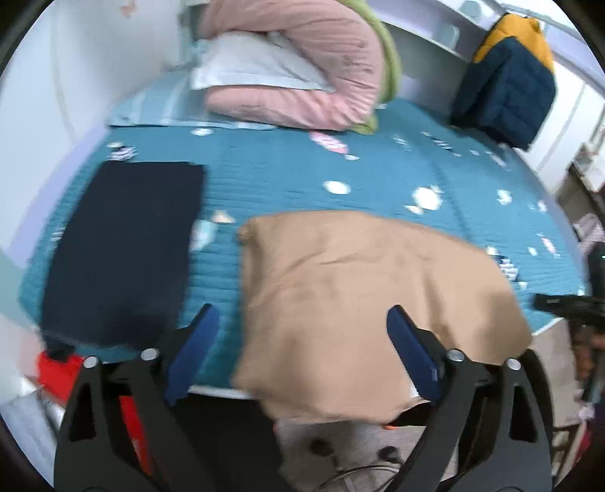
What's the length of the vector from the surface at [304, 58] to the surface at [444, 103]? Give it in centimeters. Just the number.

101.3

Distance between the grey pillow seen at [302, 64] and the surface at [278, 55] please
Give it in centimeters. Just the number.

6.5

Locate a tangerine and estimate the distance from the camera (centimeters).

can't see any tangerine

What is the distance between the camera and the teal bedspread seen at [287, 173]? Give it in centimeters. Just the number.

43.5

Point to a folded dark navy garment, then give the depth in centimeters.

[124, 242], 21.6 centimetres

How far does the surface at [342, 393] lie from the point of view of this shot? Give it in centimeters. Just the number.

16.5

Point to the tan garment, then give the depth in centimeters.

[363, 299], 22.4 centimetres

